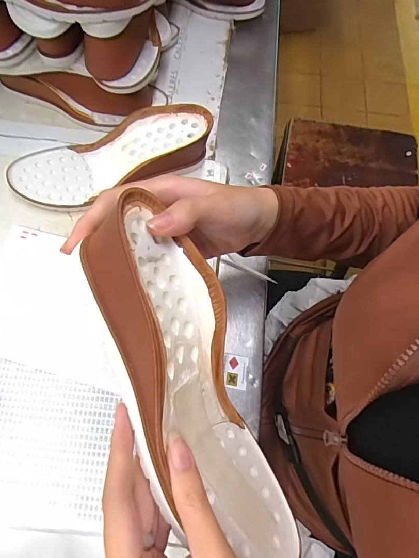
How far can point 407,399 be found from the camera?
20.2 centimetres

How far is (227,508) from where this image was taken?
0.714 feet

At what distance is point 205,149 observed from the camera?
452 mm

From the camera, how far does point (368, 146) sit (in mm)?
849

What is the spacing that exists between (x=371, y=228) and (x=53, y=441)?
0.37 metres

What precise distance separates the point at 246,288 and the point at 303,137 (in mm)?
566

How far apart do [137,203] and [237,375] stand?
0.25 meters

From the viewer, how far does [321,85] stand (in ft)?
5.55

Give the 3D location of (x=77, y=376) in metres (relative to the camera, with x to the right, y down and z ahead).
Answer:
(-0.137, 0.101, 0.347)

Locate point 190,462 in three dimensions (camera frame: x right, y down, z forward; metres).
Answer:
(-0.011, 0.101, 0.191)

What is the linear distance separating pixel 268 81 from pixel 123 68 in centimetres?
26.7

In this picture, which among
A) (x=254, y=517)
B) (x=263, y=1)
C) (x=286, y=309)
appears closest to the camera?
(x=254, y=517)

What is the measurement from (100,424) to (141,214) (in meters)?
0.23

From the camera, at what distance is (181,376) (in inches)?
8.52

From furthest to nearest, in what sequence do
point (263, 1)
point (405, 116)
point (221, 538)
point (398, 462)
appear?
point (405, 116) > point (263, 1) > point (398, 462) > point (221, 538)

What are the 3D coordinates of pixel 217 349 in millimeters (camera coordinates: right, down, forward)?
(4, 48, 239)

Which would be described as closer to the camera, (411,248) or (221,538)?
(221,538)

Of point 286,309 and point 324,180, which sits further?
point 324,180

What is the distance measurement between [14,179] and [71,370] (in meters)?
0.25

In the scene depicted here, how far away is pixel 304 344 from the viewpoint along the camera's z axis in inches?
15.51

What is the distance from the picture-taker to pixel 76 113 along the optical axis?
46.6 cm

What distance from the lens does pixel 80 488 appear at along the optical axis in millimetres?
311

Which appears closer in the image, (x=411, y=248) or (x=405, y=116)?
(x=411, y=248)
